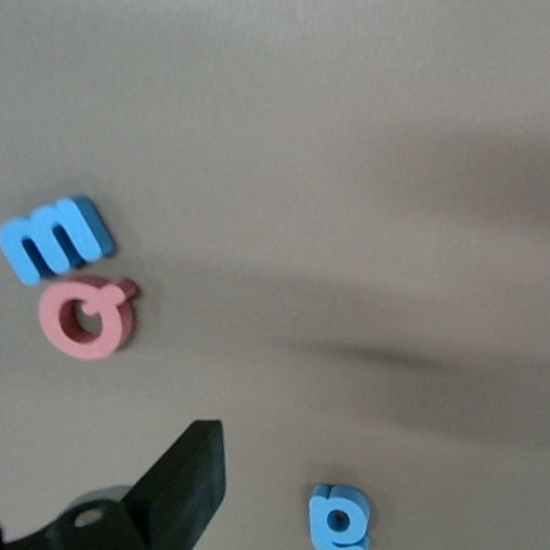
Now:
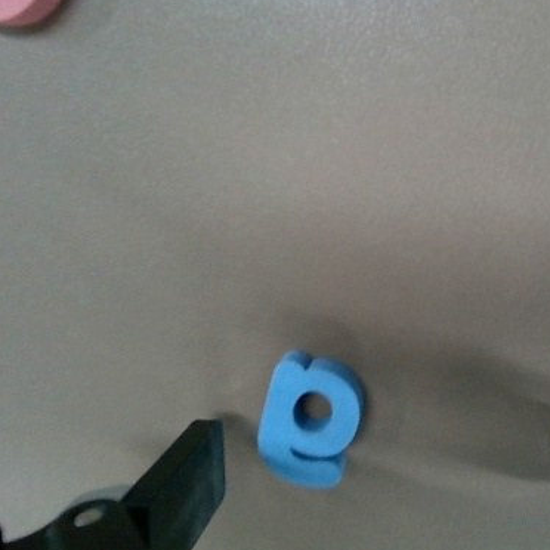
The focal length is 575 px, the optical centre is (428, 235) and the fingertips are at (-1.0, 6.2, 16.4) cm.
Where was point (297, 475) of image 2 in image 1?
out of view
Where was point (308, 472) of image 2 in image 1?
out of view
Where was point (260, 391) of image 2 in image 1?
[305, 517]
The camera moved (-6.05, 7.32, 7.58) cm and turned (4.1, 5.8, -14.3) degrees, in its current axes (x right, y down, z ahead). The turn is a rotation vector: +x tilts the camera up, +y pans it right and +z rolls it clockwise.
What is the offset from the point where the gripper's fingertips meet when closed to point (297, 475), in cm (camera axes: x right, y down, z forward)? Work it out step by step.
Match in image 1: out of view, so can't triangulate
Depth by eye: about 14.6 cm
Right of the camera = (x - centre x) * depth / focal length = (297 - 428) * 14.6 / 575 = -3.3 cm
Down from the camera = (y - centre y) * depth / focal length = (475 - 235) * 14.6 / 575 = 6.1 cm
Offset = (right, down, depth) - fingertips = (-3.3, 6.1, 14.6) - (-1.0, 6.2, 16.4) = (-2.3, -0.1, -1.8) cm
Is that point where the fingertips would close? maybe
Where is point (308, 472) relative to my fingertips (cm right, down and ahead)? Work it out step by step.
Match in image 1: out of view, so can't triangulate
Depth by eye: about 14.5 cm
Right of the camera = (x - centre x) * depth / focal length = (308 - 428) * 14.5 / 575 = -3.0 cm
Down from the camera = (y - centre y) * depth / focal length = (472 - 235) * 14.5 / 575 = 6.0 cm
Offset = (right, down, depth) - fingertips = (-3.0, 6.0, 14.5) - (-1.0, 6.2, 16.4) = (-2.0, -0.2, -1.9) cm
Is that point where the fingertips would close? maybe
